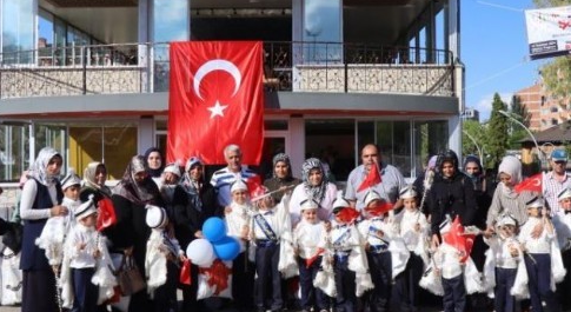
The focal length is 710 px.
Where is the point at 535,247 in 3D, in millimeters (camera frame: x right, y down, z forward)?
(2475, 912, 6938)

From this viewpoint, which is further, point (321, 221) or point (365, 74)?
point (365, 74)

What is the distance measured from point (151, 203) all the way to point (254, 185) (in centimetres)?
126

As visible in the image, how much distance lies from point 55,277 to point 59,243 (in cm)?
34

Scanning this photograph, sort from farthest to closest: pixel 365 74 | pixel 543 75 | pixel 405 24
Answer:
pixel 543 75
pixel 405 24
pixel 365 74

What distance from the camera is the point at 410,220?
293 inches

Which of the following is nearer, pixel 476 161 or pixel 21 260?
pixel 21 260

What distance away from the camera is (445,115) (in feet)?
55.4

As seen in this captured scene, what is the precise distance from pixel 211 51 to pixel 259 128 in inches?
74.0

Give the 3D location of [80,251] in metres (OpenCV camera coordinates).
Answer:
(-1.89, 0.88, 6.69)

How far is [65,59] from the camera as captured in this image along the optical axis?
60.6ft

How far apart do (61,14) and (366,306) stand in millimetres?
16504

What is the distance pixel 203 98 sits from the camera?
14458 millimetres

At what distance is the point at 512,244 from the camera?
694 centimetres

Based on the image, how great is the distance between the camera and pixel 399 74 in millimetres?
16904

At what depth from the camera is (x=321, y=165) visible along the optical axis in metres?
7.74

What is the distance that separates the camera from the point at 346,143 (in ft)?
58.1

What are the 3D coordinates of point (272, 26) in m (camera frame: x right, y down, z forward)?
(-0.40, -4.07, 22.36)

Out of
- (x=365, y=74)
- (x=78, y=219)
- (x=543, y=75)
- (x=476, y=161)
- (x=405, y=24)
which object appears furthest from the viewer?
(x=543, y=75)

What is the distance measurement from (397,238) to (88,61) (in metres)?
13.0

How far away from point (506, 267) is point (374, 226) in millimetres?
1383

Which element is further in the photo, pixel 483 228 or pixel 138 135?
pixel 138 135

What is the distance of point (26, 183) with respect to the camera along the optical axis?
6828mm
